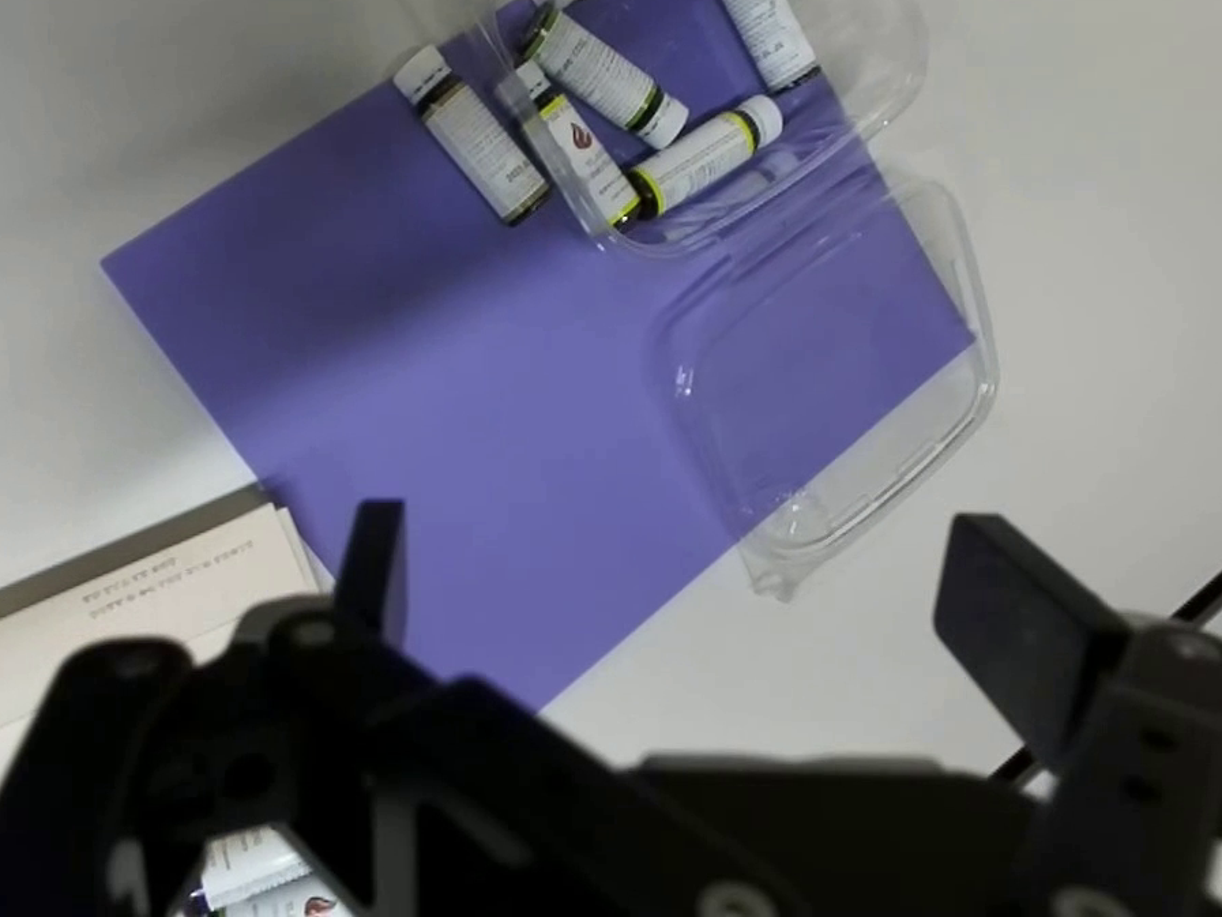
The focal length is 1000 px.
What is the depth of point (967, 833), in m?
0.09
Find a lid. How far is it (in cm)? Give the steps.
Location: (822, 356)
Opposite edges: (761, 213), (905, 493)
Size in pixels = √((905 − 761)² + (493 − 213)²) = 315 px
True size ≈ 15.7 cm
Distance = focal length × true size / size in pixels = 1000 × 15.7 / 315 = 49.8 cm
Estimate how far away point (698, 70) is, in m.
0.46
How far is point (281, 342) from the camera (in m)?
0.41
